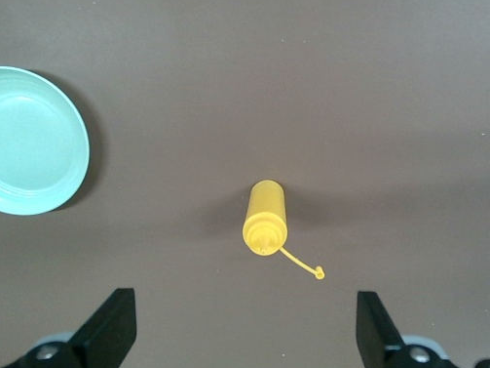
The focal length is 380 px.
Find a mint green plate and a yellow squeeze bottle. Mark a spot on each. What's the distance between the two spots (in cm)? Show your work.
Mint green plate: at (23, 136), depth ≈ 50.9 cm
Yellow squeeze bottle: at (266, 218), depth ≈ 38.7 cm
Gap in the image plane ≈ 34.6 cm
Depth gap = 50.9 - 38.7 = 12.2 cm
Distance = √(gap in the image plane² + depth gap²) = √(34.6² + 12.2²) = 36.7 cm
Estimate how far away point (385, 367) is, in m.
0.101
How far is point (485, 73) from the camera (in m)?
0.496
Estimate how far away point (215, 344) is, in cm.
59.6
